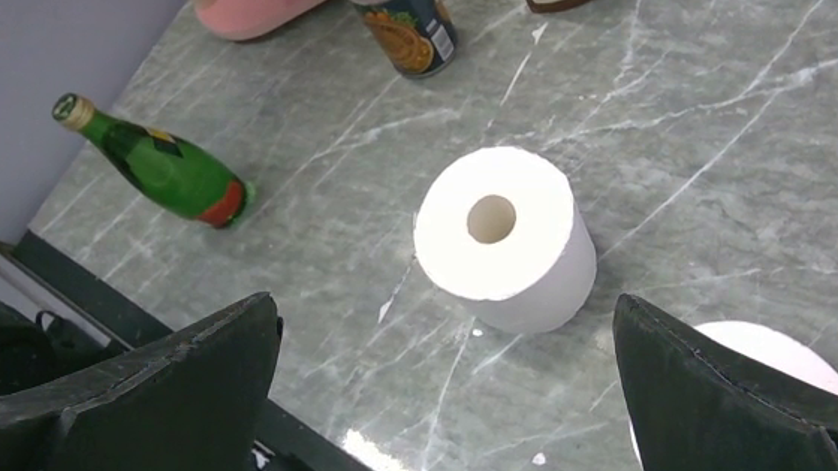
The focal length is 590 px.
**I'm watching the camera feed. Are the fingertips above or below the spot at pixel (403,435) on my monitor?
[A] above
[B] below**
A

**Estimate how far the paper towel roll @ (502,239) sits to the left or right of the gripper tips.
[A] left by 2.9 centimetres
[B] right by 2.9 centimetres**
B

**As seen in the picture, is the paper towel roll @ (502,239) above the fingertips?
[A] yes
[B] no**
A

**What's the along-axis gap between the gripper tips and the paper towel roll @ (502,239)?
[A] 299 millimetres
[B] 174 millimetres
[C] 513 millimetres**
B

